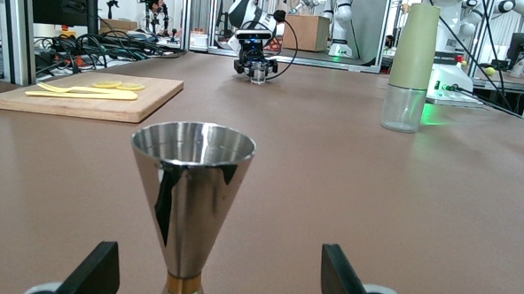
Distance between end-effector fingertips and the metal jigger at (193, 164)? 74 mm
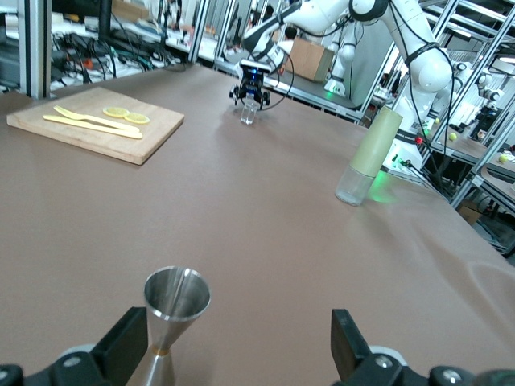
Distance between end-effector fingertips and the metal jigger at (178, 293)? 84 mm
